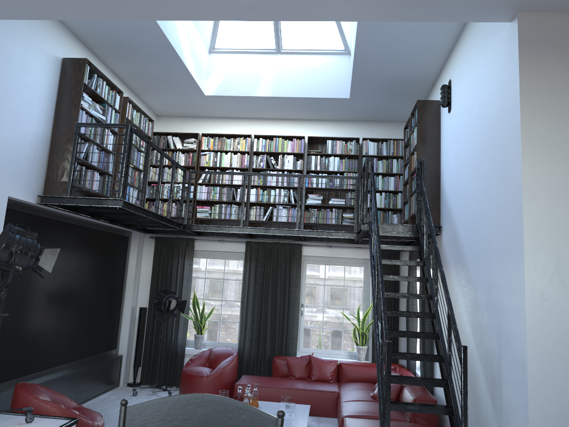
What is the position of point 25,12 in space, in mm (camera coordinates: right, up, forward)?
(-2152, 1507, 4097)

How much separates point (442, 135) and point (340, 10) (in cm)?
288

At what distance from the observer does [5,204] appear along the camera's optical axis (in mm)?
4794

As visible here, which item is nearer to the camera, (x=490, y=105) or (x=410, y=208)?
(x=490, y=105)

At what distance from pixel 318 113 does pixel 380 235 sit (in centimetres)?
299

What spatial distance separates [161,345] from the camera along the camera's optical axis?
24.2 ft

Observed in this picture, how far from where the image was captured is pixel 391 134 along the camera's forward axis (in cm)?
832

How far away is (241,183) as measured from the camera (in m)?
8.13

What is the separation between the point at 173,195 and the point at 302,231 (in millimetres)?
2361

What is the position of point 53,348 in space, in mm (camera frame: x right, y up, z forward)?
(-2793, -1871, 5943)

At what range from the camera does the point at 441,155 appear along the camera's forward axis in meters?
6.11

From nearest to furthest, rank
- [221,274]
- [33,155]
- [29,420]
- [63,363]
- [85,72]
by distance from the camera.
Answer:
[29,420]
[33,155]
[85,72]
[63,363]
[221,274]

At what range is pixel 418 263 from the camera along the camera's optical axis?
17.7ft

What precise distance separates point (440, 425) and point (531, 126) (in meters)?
3.72

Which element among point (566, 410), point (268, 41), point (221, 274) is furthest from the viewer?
point (221, 274)

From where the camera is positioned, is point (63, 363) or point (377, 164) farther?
point (377, 164)

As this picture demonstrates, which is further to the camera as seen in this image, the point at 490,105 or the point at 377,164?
the point at 377,164

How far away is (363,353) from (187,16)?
5.74 m

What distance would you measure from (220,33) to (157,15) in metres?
3.62

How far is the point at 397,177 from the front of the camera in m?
7.92

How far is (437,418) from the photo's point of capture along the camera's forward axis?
209 inches

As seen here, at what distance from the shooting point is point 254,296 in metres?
7.91

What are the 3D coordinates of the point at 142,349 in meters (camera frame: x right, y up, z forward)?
(-2.28, -2.49, 7.89)
